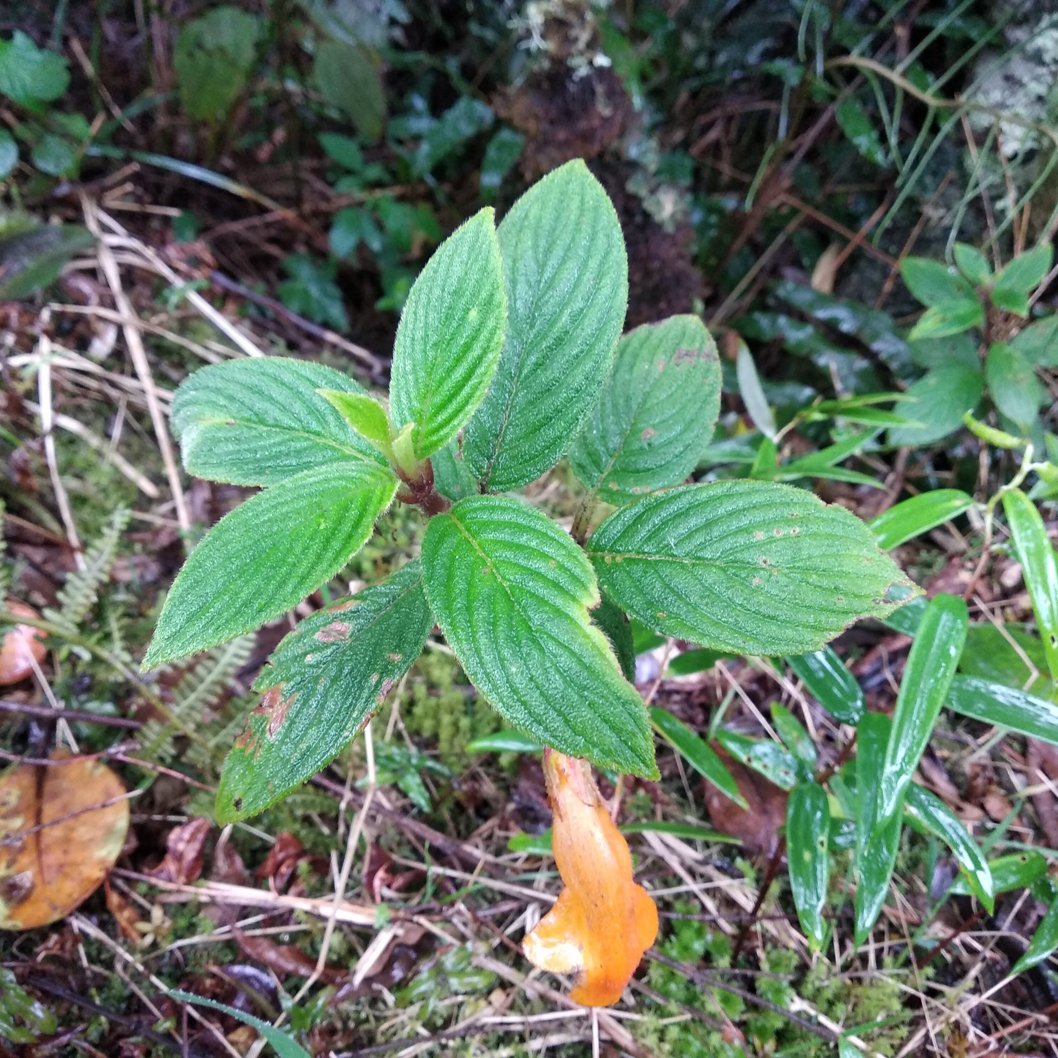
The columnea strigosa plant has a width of 0.19 m.
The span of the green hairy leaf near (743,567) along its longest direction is 0.07 m.
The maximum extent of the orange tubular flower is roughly 0.06 m.
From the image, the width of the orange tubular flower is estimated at 0.03 m.
